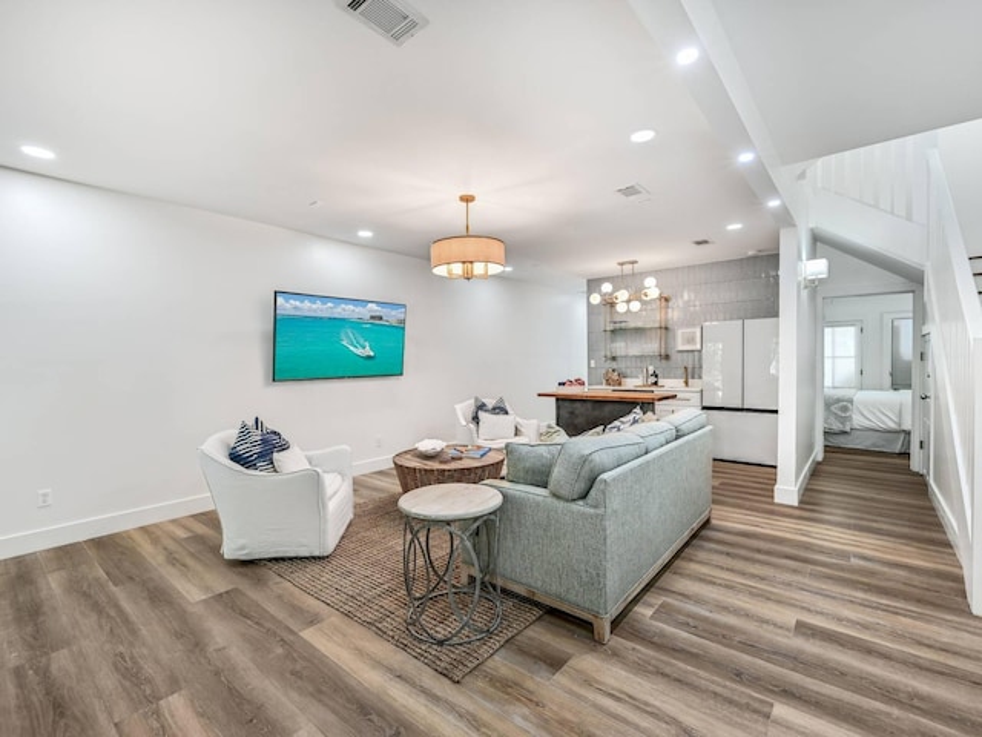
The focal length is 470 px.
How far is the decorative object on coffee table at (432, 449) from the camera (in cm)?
391.8
